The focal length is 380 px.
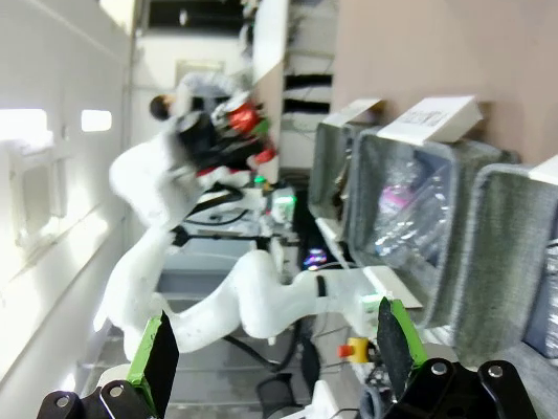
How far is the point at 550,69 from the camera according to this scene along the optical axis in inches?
12.60

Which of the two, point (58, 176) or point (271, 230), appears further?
point (58, 176)

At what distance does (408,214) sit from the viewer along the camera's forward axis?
58.6 centimetres

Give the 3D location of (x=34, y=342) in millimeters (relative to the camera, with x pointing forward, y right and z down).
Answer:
(2383, -1872, 1003)

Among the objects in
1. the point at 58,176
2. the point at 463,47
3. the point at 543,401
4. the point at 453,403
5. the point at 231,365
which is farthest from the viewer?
the point at 231,365

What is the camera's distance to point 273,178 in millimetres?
2015

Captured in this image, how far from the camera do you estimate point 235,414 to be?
135.51 inches

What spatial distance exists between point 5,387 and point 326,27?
3559mm

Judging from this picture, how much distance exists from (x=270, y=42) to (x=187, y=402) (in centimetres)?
342.4

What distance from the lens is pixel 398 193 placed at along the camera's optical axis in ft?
2.032

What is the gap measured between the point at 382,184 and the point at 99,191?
408.9cm

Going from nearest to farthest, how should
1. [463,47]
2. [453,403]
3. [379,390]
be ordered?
[453,403], [463,47], [379,390]

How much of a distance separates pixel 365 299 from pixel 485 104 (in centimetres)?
60.3

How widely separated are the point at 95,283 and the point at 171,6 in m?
4.096

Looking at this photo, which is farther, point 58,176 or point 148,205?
point 58,176

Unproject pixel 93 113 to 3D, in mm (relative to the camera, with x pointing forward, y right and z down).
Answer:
(3814, -2038, -1084)

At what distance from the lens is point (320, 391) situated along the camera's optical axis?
1.115 m

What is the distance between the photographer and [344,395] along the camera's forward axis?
1049 millimetres

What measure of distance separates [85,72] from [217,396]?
3679 millimetres

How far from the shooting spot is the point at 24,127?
2342 mm

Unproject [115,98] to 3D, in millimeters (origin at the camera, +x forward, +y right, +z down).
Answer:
(4577, -2126, -1474)

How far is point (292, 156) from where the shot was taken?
2.610 meters

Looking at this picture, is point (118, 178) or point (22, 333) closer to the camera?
point (118, 178)
